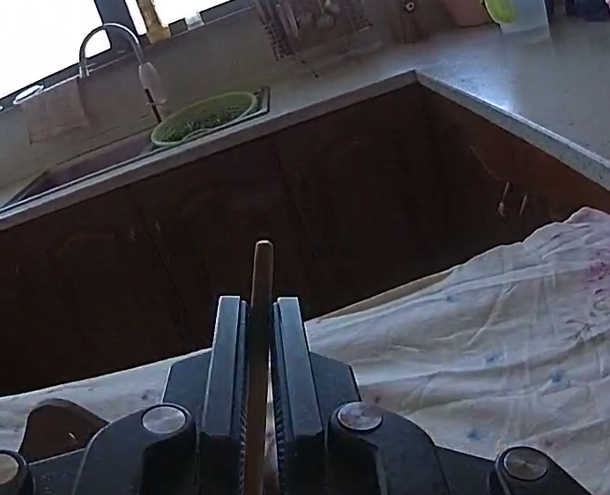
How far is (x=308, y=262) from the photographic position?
132.5 centimetres

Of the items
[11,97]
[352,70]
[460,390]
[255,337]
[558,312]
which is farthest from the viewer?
[11,97]

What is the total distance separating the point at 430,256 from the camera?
1331mm

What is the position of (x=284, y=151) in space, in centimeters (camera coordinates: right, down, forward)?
(-4.6, -21.4, 120.8)

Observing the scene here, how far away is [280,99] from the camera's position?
132.9 centimetres

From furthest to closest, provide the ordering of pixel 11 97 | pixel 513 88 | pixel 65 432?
pixel 11 97
pixel 513 88
pixel 65 432

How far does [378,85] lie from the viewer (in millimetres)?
1155

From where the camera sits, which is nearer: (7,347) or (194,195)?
(194,195)

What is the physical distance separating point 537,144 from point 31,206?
114.3cm

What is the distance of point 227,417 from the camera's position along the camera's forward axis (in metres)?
0.086

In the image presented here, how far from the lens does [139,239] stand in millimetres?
1277

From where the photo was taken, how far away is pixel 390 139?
1.206 metres

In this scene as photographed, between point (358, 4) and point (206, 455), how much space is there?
152.1 cm

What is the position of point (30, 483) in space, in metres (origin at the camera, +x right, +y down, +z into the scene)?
(-0.038, 0.035, 0.066)

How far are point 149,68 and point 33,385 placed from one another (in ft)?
3.353

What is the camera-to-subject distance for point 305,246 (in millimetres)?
1306

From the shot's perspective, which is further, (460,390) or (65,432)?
(460,390)

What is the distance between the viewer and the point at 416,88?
115.8 cm

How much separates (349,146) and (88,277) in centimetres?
72.7

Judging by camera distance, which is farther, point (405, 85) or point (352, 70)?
point (352, 70)

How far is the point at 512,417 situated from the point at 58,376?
4.646ft

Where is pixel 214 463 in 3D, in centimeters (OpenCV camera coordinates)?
(-1.3, 3.4, 7.8)

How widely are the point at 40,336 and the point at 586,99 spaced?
4.617 feet
